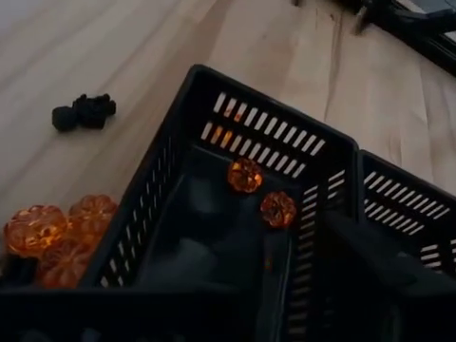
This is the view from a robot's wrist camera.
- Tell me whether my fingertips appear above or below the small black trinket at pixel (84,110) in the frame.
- In the frame, the fingertips are below the small black trinket at pixel (84,110).
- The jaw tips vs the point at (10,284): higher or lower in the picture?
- In the picture, the jaw tips appear higher than the point at (10,284).
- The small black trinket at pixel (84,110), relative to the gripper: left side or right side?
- My answer: left.
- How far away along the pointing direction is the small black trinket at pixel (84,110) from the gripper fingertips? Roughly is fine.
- It's 8 centimeters.
